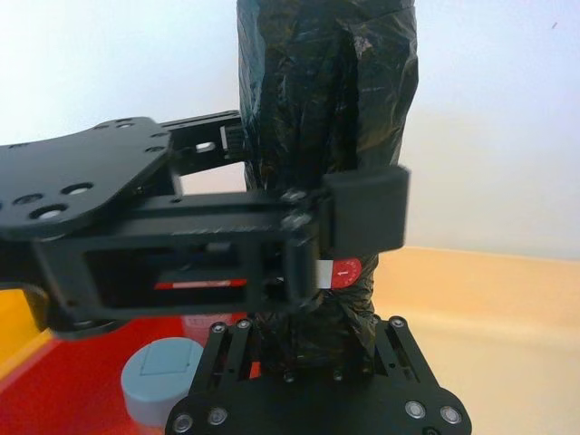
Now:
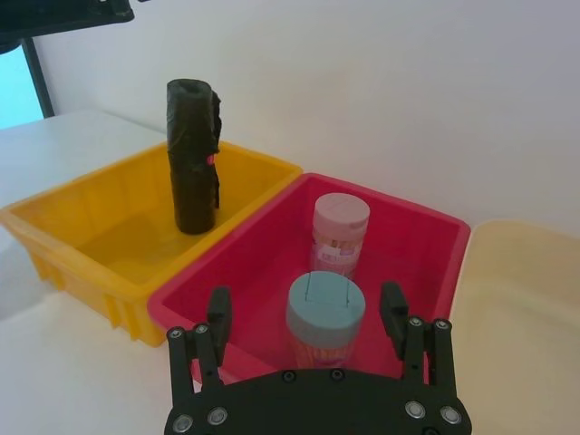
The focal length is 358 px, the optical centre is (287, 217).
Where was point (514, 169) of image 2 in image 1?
hidden
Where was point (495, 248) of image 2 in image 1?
hidden
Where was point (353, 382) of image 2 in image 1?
on the gripper
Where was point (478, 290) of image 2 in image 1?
hidden
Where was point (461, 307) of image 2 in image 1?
hidden
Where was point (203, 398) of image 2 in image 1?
on the gripper
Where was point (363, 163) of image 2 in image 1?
hidden
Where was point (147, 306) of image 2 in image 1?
out of view
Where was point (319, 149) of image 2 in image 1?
hidden
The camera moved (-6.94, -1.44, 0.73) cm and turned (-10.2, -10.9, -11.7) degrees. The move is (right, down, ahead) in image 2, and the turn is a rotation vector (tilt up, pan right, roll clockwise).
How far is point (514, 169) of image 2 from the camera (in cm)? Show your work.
Match in image 1: hidden, so can't triangulate
Estimated depth: about 37.2 cm
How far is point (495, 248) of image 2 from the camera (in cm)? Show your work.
Match in image 1: hidden, so can't triangulate
Estimated depth: about 35.0 cm
